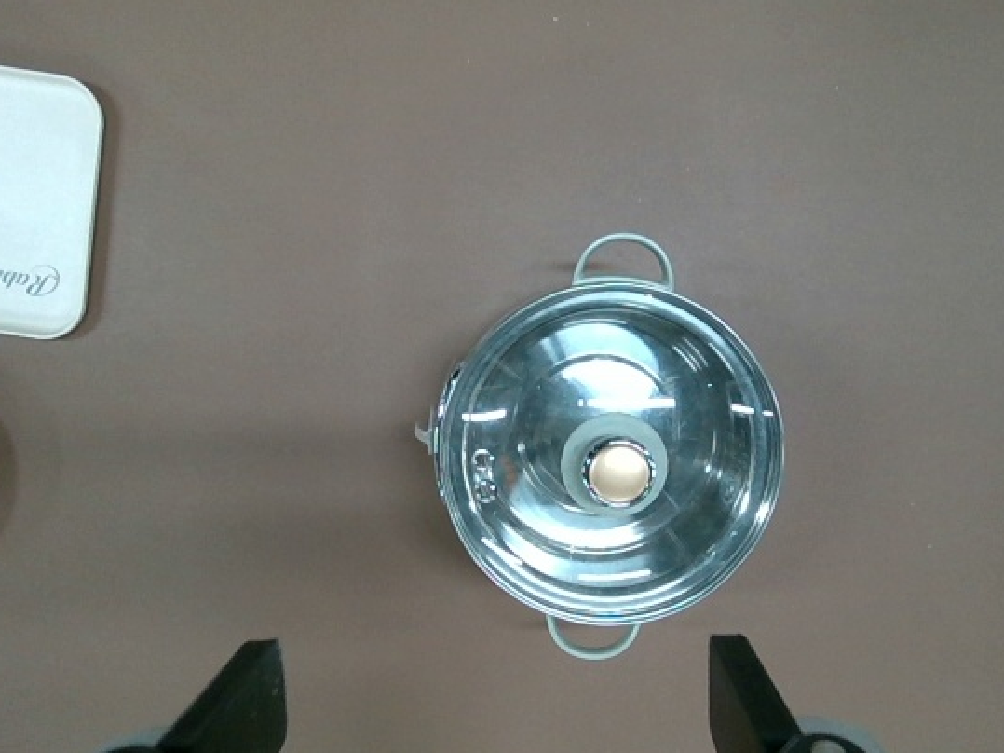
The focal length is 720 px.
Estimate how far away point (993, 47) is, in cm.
61.4
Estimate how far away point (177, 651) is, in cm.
64.3
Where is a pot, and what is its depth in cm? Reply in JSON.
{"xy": [600, 438], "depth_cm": 46.3}
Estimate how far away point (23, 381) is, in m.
0.622
